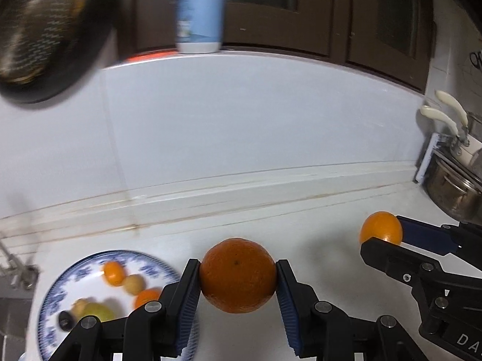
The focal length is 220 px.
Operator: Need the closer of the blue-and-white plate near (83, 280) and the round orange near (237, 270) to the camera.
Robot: The round orange.
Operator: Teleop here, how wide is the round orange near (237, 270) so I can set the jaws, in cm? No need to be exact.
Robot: Approx. 4 cm.
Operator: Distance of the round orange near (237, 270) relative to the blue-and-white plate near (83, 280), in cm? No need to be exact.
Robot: Approx. 26 cm.
